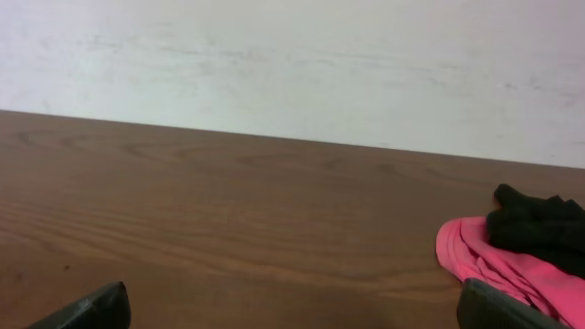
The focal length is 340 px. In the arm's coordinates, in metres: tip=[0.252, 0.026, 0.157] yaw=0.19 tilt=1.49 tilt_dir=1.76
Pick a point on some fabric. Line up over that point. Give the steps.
Fabric: at (584, 305)
Spot straight below the gripper: below the picture
Offset right in the picture ≈ 0.248 m
Offset up in the picture ≈ 0.129 m
Picture right, in the arm's axes = (cos(yaw), sin(yaw)) = (cos(0.19), sin(0.19)) = (0.982, 0.189)
Picture up, in the arm's axes = (-sin(yaw), cos(yaw)) = (-0.189, 0.982)
Move = offset right × picture right + offset up × picture up = 0.248 × (0.982, 0.189) + 0.129 × (-0.189, 0.982) = (0.219, 0.174) m
Goal = tip + move = (0.252, 0.026) + (0.219, 0.174) = (0.471, 0.200) m
Length of the move = √(0.219² + 0.174²) = 0.280 m
Lined up before moving (within 0.02 m)? 0.280 ≥ 0.02, so no
